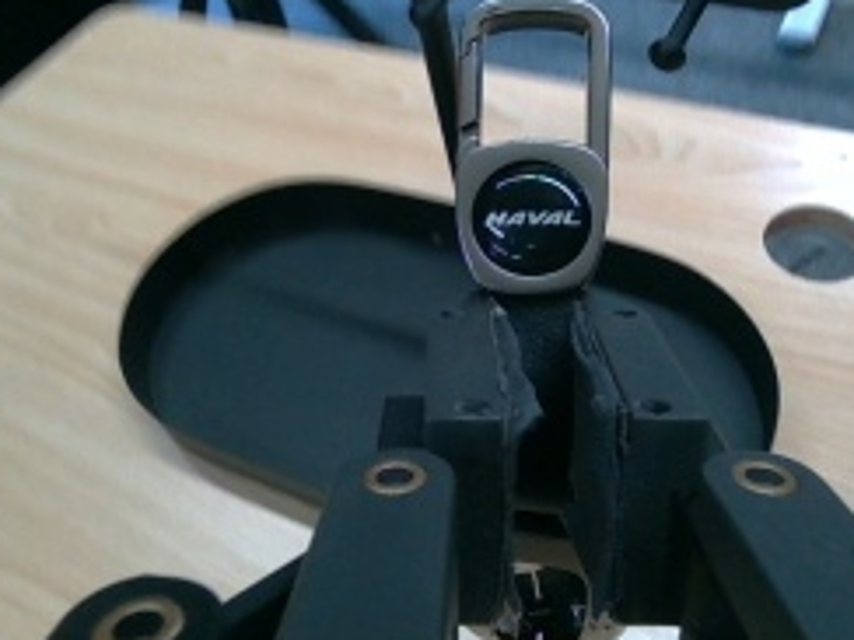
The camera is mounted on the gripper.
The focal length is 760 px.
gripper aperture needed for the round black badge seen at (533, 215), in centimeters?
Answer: 1.6
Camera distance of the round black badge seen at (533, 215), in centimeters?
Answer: 10.7
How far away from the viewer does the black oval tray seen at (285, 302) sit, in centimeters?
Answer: 38.8
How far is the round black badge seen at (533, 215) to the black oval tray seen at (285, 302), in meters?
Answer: 0.298
